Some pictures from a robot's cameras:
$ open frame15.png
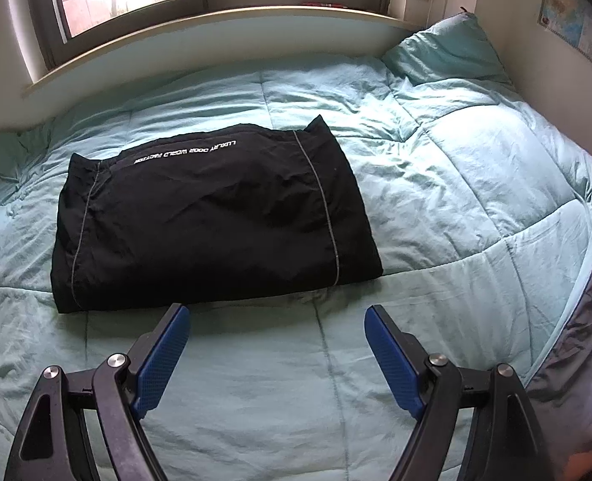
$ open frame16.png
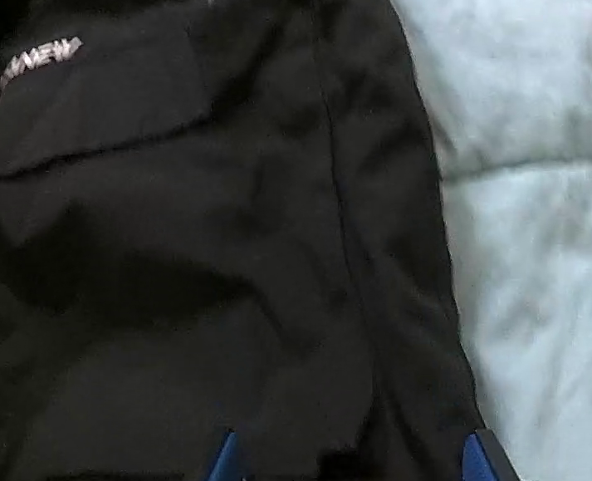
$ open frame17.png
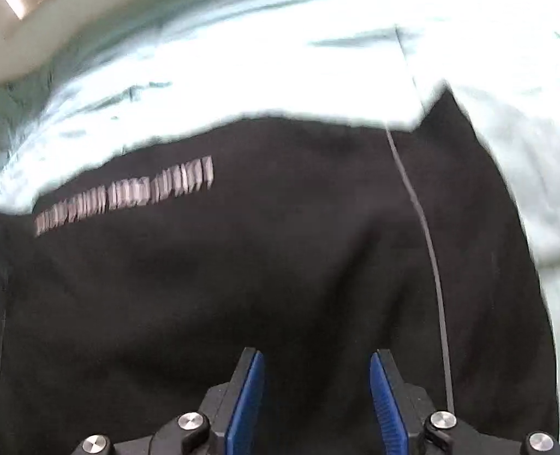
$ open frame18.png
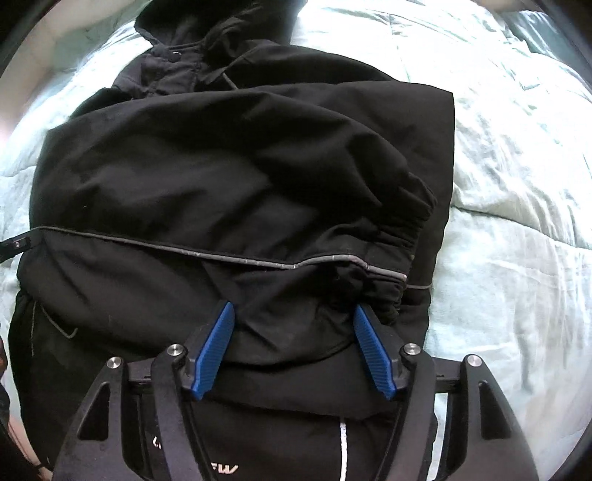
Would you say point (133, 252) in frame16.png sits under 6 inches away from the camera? no
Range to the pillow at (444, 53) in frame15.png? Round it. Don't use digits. nineteen inches
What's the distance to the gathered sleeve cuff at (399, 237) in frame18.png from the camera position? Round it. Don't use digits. four inches
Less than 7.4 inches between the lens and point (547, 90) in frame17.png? no
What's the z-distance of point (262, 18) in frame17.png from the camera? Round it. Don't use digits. eighteen inches
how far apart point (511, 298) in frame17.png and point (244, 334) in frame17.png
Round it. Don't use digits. six inches
